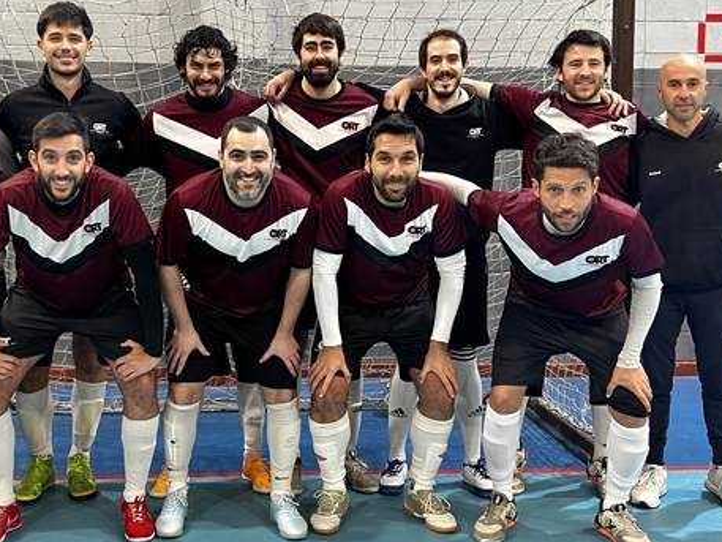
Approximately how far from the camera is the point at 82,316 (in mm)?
3076

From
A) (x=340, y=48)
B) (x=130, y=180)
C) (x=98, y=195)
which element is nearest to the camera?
(x=98, y=195)

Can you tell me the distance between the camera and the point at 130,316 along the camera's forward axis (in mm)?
3113

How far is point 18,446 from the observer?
4.17m

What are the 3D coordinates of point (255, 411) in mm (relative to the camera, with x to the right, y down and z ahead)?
(-510, 674, 3772)

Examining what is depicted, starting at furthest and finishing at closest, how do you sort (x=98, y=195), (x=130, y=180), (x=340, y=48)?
(x=130, y=180)
(x=340, y=48)
(x=98, y=195)

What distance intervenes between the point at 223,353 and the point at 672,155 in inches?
84.5

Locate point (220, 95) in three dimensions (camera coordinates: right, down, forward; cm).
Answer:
(-63, -78, 347)

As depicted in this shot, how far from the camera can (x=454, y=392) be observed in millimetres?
3276

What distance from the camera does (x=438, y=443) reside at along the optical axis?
331 cm

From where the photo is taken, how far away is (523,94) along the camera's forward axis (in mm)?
3729

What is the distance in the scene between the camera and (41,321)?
3.02m

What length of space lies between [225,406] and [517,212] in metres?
2.57

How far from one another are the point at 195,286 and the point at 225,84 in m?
0.94

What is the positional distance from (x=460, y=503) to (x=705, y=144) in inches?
74.8

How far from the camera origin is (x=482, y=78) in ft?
19.0

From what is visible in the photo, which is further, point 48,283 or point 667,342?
point 667,342

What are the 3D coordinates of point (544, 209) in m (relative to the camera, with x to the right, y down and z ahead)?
(0.70, -0.24, 3.12)

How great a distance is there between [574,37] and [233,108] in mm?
1535

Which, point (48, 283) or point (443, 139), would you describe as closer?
point (48, 283)

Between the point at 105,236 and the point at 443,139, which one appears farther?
the point at 443,139

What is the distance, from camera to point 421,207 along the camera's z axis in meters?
3.24

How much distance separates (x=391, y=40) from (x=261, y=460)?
3.34m
